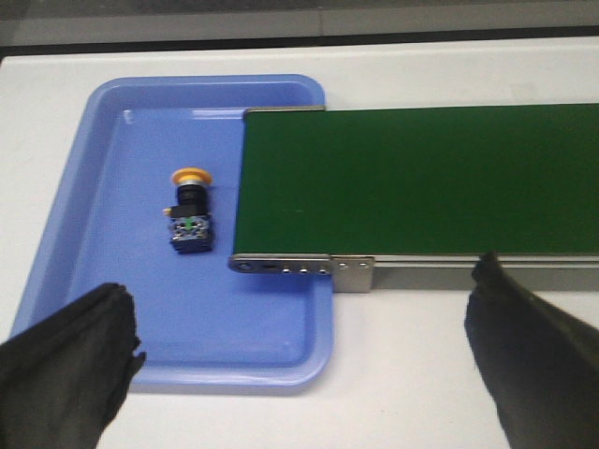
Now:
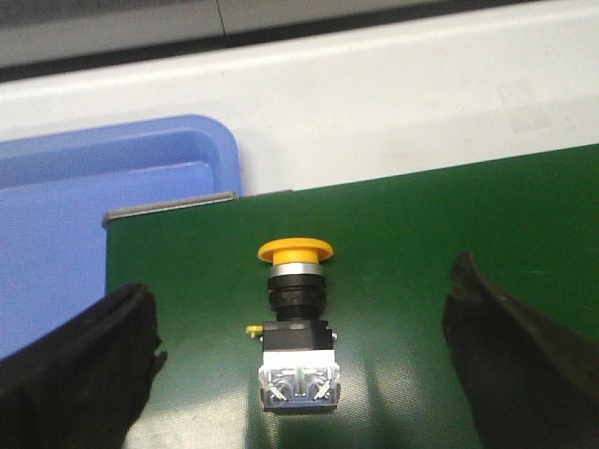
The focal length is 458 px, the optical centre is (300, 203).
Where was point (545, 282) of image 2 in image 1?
[514, 171]
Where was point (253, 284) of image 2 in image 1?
[330, 154]
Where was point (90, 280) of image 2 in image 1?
[218, 166]
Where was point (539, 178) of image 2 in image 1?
[520, 118]
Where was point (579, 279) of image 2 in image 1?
[537, 172]
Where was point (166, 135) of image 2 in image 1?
[279, 84]
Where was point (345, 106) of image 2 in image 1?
[400, 87]
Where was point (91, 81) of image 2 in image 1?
[229, 56]
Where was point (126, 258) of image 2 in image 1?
[256, 134]
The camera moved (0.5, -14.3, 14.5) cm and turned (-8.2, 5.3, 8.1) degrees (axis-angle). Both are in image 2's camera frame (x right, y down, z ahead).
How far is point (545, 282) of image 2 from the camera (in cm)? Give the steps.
In image 1: (514, 171)
Lens distortion: small
Corrected for the turn = (514, 171) rotated by (8.2, -5.3, -8.1) degrees = (458, 80)
Disparity in y = 80 − 282 = -202 px
Pixels from centre = 80 − 203 = -123 px
Depth = (focal length × move down − pixels from centre × move ahead) / disparity = (458 × (-14.3) − (-123) × 14.5) / (-202) = (-6549.4 − (-1783.5)) / (-202) = -4765.9 / (-202) = 23.6 cm
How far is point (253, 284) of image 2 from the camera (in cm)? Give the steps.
In image 1: (330, 154)
Lens distortion: small
Corrected for the turn = (330, 154) rotated by (8.2, -5.3, -8.1) degrees = (276, 86)
Disparity in y = 86 − 284 = -198 px
Pixels from centre = 86 − 203 = -117 px
Depth = (focal length × move down − pixels from centre × move ahead) / disparity = (458 × (-14.3) − (-117) × 14.5) / (-198) = (-6549.4 − (-1696.5)) / (-198) = -4852.9 / (-198) = 24.5 cm
